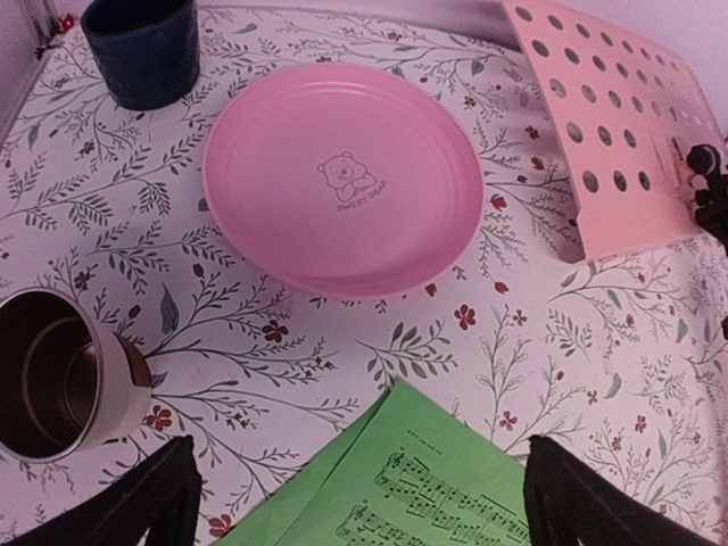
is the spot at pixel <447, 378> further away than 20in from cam no
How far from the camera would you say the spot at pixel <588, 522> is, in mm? approximately 60mm
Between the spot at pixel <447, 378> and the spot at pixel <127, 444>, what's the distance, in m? approximately 0.207m
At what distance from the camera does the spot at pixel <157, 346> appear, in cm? approximately 21.3cm
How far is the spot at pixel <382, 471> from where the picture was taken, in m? approximately 0.212m
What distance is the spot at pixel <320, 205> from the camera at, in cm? approximately 26.3cm
